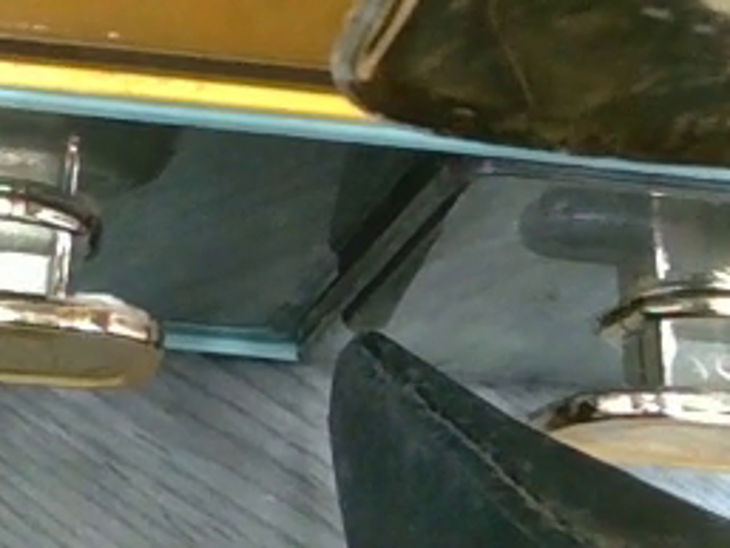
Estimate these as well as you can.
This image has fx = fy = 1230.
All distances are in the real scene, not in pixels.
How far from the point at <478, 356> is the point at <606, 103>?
0.09 metres.
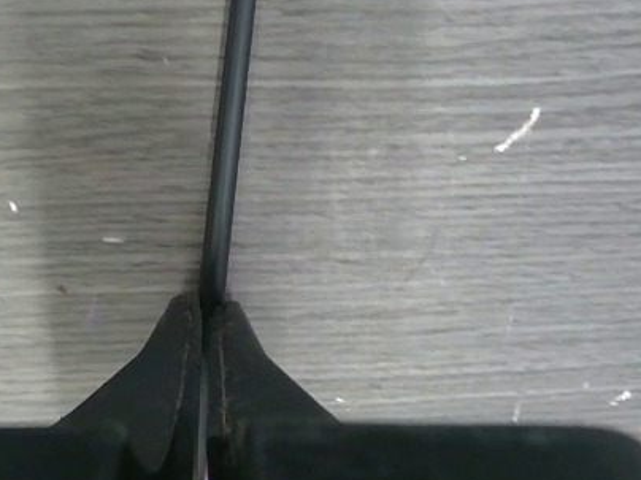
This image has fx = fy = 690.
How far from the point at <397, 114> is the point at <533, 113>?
0.03 metres.
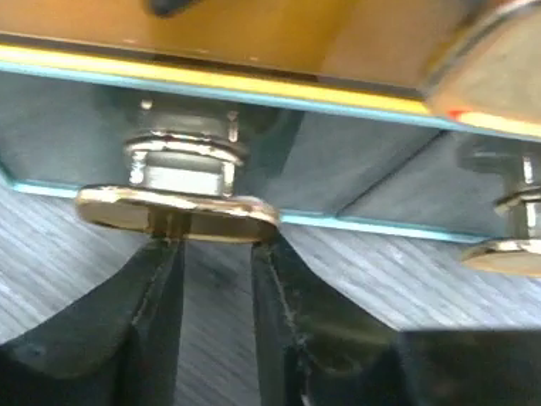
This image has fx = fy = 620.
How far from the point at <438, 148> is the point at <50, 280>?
0.10 metres.
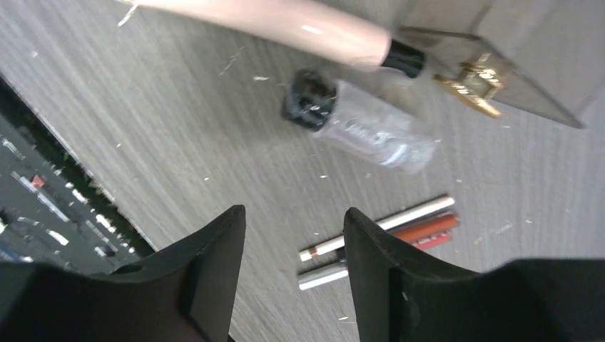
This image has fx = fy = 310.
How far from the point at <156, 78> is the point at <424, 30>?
0.14 metres.
